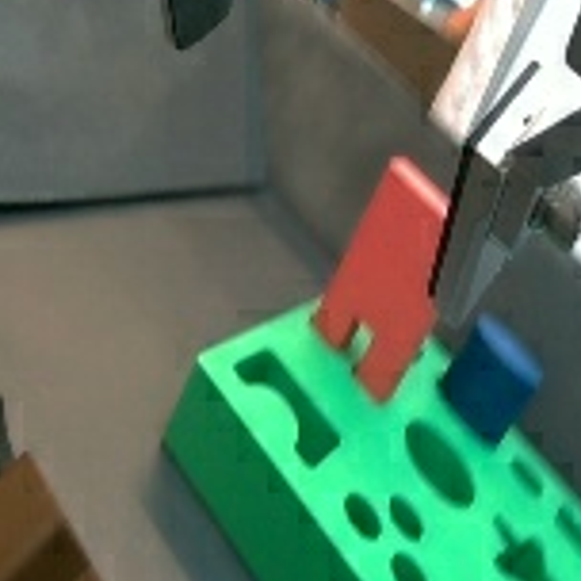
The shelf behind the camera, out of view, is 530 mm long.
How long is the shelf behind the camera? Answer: The shelf is 530 mm long.
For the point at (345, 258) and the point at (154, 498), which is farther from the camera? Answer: point at (345, 258)
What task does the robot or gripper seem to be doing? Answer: It seems to be fitting shaped pieces into a block with matching holes, or taking them out.
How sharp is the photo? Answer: Rather blurry and low-resolution
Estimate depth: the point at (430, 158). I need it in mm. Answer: 570
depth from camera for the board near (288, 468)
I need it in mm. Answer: 307
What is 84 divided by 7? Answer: 12
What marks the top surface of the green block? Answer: It has cut-out holes in various shapes, including ovals and a curved slot.
